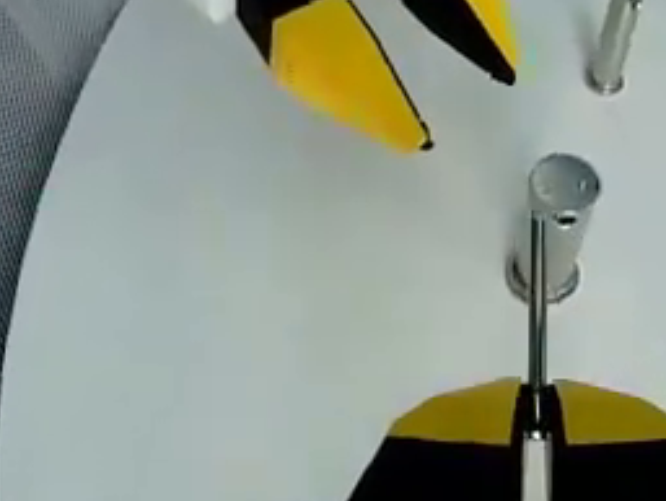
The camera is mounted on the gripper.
**Question:** Is pixel column 485, row 221 less than 0.49 metres from the camera? Return a boolean.
**Answer:** True

**Question:** Work out how far pixel column 167, row 398 is from the camera's viewpoint. Tell me briefly.
**Answer:** About 0.199 metres.

**Question:** What distance separates pixel column 138, row 364 from pixel column 356, row 177? Tell me briefly.
**Answer:** Best guess: 0.119 metres.

**Question:** Length of the straight line joining pixel column 485, row 221 and pixel column 333, row 240? Tell me briefly.
**Answer:** My estimate is 0.060 metres.

**Question:** Quick one: pixel column 504, row 299 or pixel column 356, row 177, which is farther out from the camera? Tell me briefly.
**Answer:** Pixel column 356, row 177 is further away.

**Question:** dist pixel column 636, row 76 to pixel column 504, row 299? Tell me briefly.
**Answer:** Just about 0.133 metres.

**Question:** What depth would a depth sensor at the camera report for pixel column 138, row 364? Tell me briefly.
**Answer:** Close to 0.208 metres.

